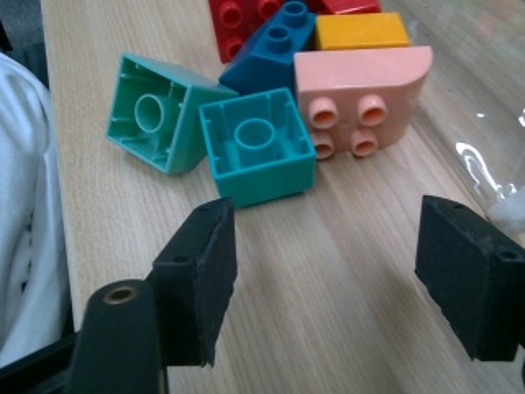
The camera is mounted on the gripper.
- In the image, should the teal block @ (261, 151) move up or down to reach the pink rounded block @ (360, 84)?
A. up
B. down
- A.
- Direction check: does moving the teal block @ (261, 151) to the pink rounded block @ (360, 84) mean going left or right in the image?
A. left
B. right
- B.
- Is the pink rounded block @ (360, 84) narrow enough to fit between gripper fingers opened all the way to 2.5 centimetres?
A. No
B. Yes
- A.
